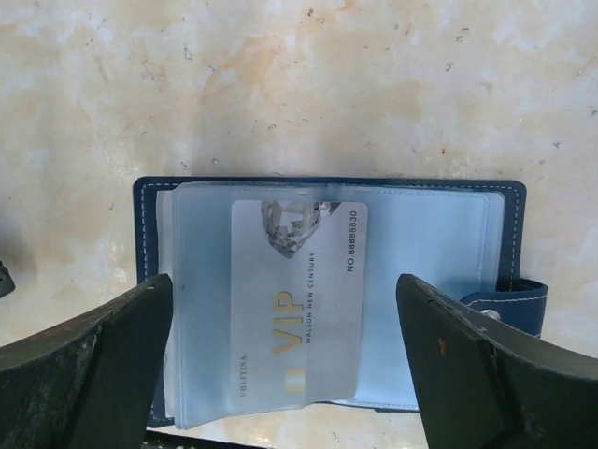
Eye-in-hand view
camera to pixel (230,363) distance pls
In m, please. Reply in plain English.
The depth of pixel (230,363) is 0.169 m.

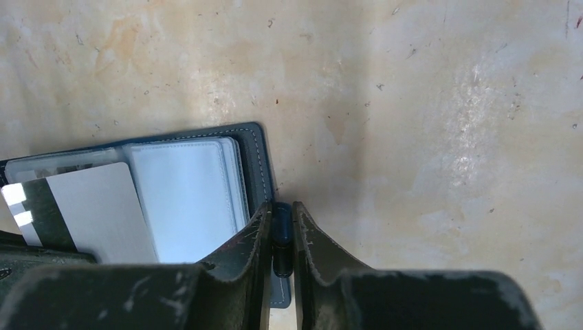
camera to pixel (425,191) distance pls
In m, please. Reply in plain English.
The depth of pixel (425,191) is 0.132 m.

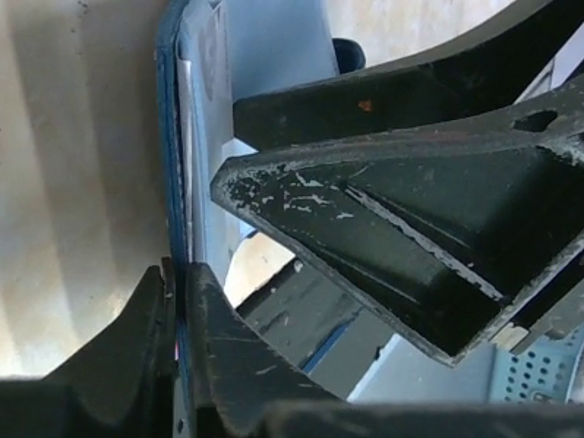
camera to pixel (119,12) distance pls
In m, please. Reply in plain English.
The depth of pixel (119,12) is 0.166 m.

